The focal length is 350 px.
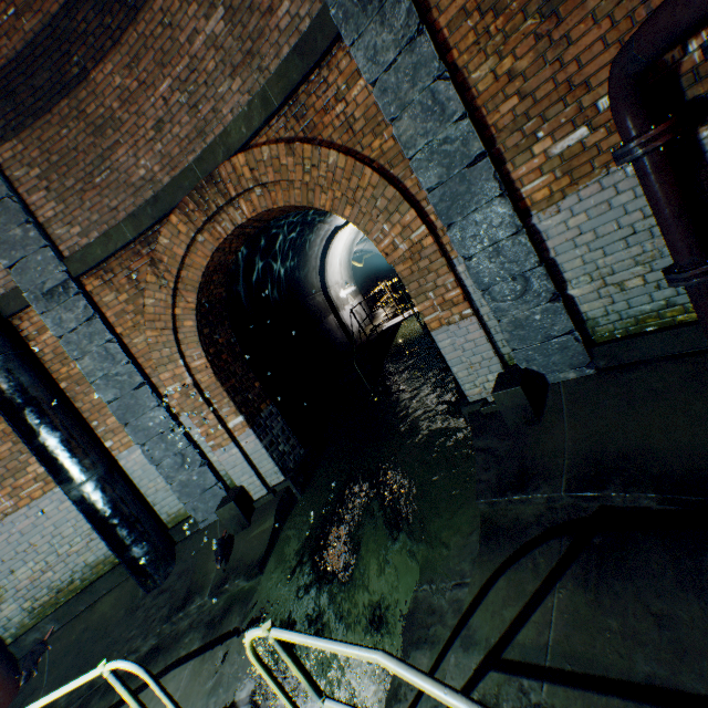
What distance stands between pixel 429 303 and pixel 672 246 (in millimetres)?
2287

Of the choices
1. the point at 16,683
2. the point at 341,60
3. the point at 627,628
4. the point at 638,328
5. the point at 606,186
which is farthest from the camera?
the point at 16,683

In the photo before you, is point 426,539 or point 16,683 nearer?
point 426,539

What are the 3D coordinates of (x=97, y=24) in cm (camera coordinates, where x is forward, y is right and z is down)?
(449, -325, -418)

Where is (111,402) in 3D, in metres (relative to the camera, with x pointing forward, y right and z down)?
(5.34, -3.66, 0.73)

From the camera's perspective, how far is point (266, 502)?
5.61 metres

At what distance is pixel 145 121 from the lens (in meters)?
4.72

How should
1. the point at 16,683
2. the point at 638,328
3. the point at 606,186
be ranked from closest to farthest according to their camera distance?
1. the point at 606,186
2. the point at 638,328
3. the point at 16,683

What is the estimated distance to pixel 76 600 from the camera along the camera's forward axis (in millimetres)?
5297

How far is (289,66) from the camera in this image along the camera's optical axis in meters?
3.86

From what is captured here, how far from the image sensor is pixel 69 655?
15.7 feet

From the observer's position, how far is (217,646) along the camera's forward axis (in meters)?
3.72

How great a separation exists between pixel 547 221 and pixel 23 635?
8.54 m

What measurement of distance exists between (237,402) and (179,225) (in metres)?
2.74

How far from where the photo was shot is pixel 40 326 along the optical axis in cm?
525

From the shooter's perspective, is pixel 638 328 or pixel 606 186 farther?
pixel 638 328

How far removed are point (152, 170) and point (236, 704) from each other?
6086mm

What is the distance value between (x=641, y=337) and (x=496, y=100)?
2.54 metres

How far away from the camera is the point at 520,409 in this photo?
3742mm

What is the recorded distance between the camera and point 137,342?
17.8 ft

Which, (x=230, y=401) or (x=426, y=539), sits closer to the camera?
(x=426, y=539)

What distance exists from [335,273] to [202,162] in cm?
1012

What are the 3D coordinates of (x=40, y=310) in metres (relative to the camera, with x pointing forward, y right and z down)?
(5.06, -4.48, -0.62)
